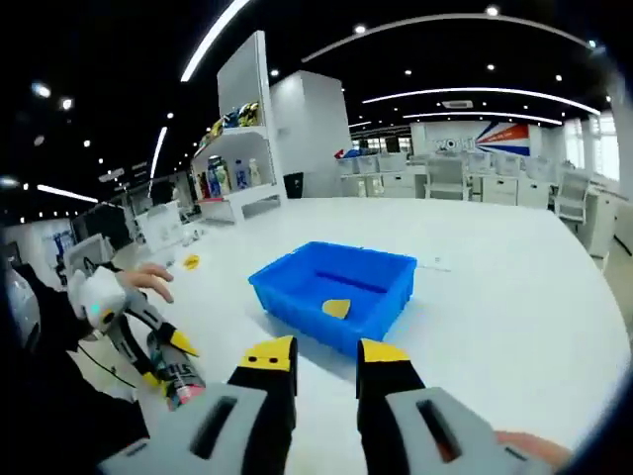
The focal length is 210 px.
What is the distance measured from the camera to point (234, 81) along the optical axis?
46.18 inches

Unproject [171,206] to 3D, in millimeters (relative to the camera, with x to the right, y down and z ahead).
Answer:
(-872, -178, 923)

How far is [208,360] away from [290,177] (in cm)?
289.6

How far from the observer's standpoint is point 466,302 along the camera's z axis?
10.96 inches

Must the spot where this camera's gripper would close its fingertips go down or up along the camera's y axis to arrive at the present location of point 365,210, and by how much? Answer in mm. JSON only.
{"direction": "up", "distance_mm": 177}

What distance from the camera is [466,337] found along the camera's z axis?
21.6cm

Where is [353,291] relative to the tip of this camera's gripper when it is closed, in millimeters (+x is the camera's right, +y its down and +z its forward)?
(37, 43, 248)

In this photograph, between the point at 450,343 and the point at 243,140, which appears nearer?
the point at 450,343

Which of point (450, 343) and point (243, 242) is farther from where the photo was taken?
point (243, 242)

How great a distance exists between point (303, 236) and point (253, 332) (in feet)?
1.46

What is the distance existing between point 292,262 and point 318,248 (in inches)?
2.53

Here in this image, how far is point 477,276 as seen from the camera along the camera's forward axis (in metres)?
0.33

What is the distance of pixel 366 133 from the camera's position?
5849 mm

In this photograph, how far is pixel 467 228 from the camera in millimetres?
542

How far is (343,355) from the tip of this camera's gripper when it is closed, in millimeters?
157

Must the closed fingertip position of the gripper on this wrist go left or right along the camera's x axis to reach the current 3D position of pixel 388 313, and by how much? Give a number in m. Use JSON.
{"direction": "right", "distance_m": 0.066}

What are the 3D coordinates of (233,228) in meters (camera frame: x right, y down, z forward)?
(-0.495, -0.053, 1.031)

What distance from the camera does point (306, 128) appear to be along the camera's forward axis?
8.821 ft

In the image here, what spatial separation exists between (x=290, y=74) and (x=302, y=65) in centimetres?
27.1

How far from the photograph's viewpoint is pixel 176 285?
1.660 ft

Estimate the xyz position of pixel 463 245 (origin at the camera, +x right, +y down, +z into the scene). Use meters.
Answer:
(0.345, 0.020, 0.449)

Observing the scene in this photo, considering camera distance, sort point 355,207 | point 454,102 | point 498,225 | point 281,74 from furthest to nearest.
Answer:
point 454,102 → point 281,74 → point 355,207 → point 498,225

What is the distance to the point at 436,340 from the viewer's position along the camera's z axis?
0.755 feet

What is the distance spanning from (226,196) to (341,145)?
8.907ft

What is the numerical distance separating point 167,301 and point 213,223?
1.19 m

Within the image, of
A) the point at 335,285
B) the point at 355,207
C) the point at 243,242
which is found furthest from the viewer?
the point at 355,207

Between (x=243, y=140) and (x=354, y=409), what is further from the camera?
(x=243, y=140)
